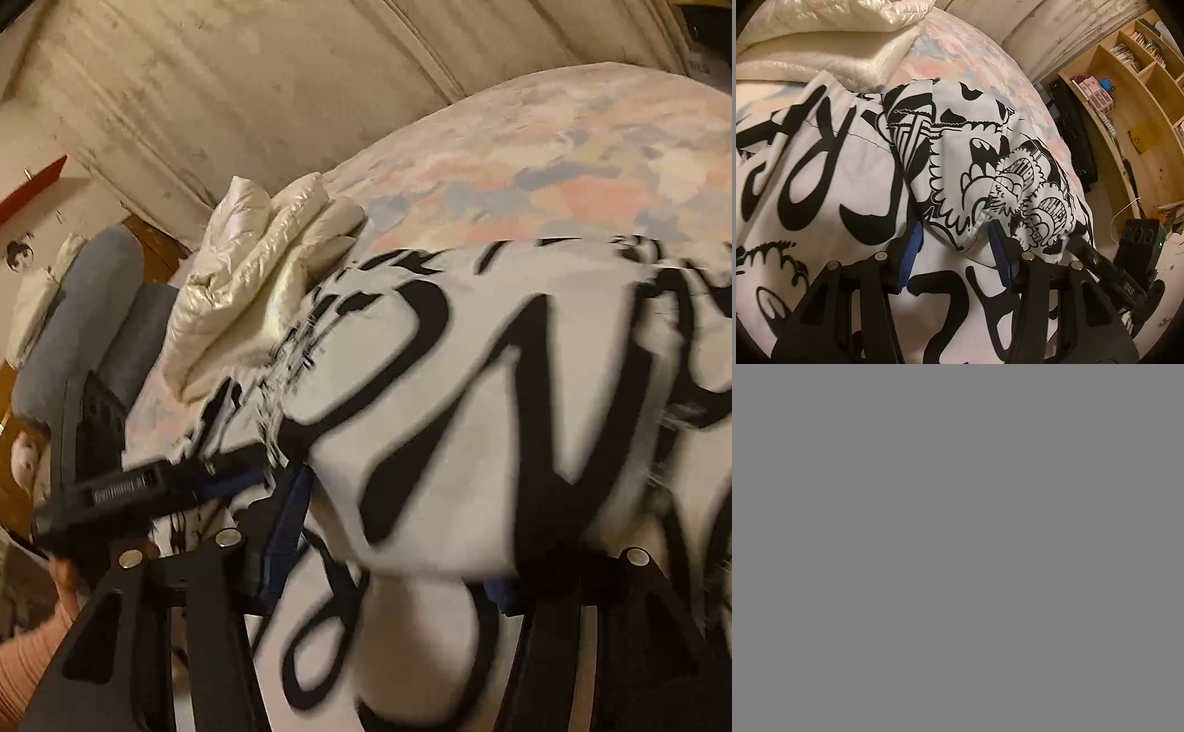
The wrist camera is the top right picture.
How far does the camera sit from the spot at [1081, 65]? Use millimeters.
959mm
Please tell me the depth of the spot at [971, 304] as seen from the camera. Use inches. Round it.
4in
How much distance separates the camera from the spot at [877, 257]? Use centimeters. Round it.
7cm
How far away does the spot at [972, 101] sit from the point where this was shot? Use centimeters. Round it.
13cm
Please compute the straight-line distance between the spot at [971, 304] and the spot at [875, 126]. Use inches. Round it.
6in
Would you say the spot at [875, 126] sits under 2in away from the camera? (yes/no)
No
